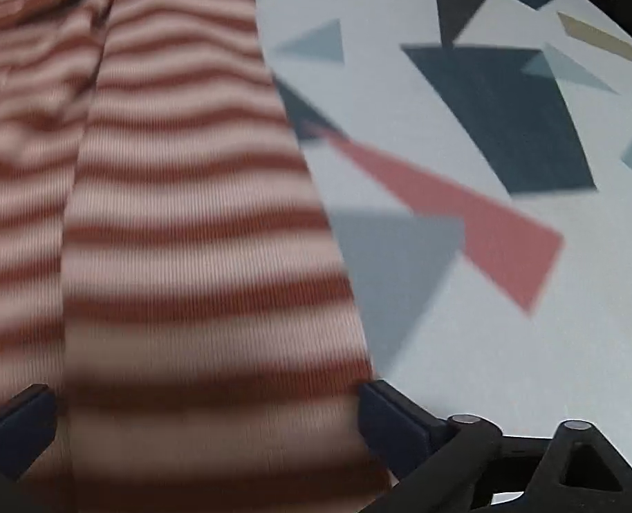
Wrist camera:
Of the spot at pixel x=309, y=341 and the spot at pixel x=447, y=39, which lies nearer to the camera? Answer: the spot at pixel x=309, y=341
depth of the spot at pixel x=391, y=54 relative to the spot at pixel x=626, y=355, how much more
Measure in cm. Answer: 12.1 cm
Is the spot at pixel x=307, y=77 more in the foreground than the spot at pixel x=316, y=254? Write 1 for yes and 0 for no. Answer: 0
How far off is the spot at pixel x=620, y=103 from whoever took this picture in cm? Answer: 31.3 cm
